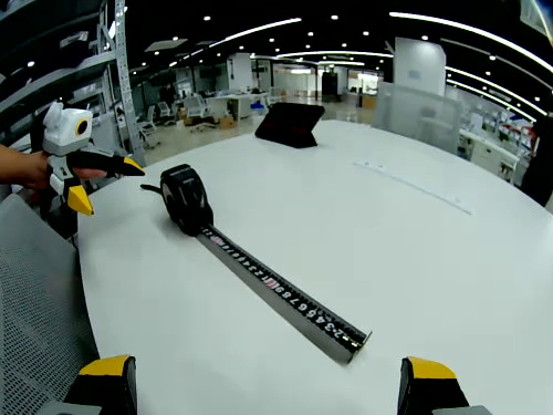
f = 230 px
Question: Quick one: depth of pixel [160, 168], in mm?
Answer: 556 mm

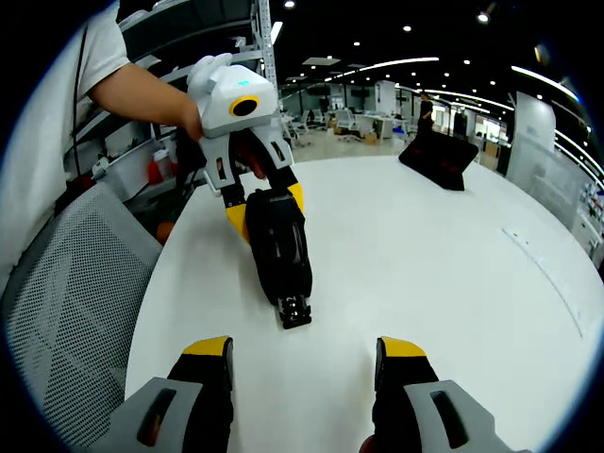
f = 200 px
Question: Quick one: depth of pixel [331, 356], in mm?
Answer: 132 mm

